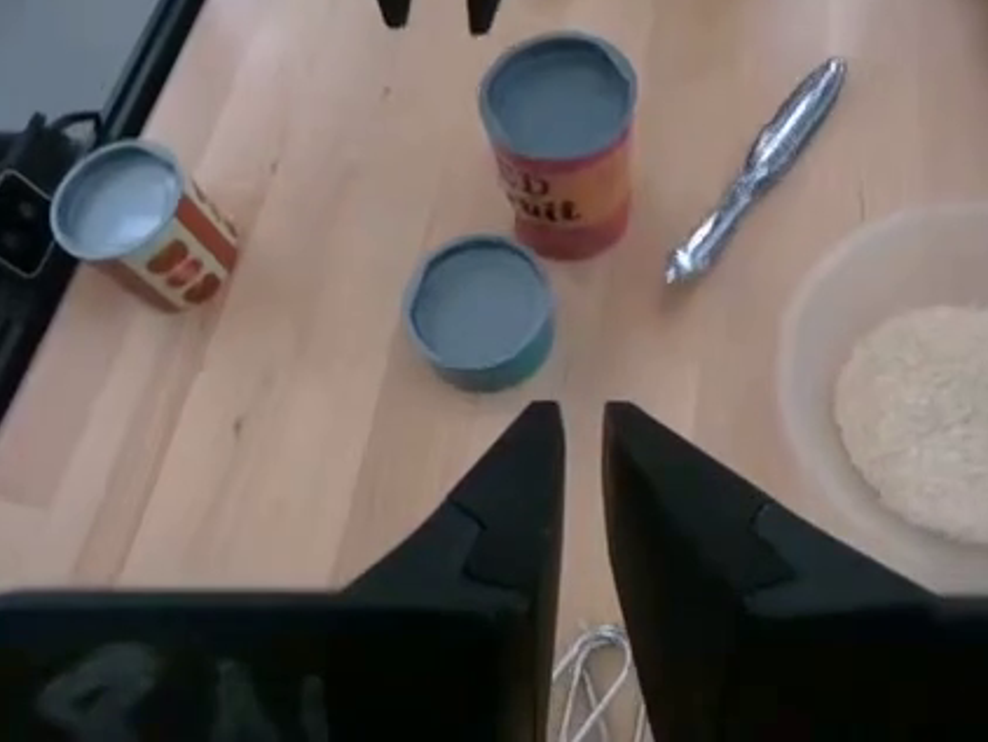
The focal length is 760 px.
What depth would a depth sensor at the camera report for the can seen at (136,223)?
Estimated at 346mm.
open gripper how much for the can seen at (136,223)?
Around 58mm, I'd say.
